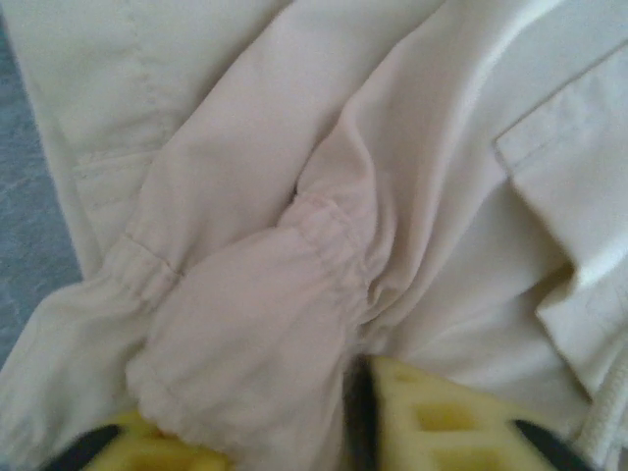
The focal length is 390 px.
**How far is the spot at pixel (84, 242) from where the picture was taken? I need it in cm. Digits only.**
9.1

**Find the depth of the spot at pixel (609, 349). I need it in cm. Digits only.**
11.6

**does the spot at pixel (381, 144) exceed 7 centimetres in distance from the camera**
yep

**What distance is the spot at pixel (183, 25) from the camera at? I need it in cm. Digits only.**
8.9

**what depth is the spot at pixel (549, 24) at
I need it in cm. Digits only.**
10.2

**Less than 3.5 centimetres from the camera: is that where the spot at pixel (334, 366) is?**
nope

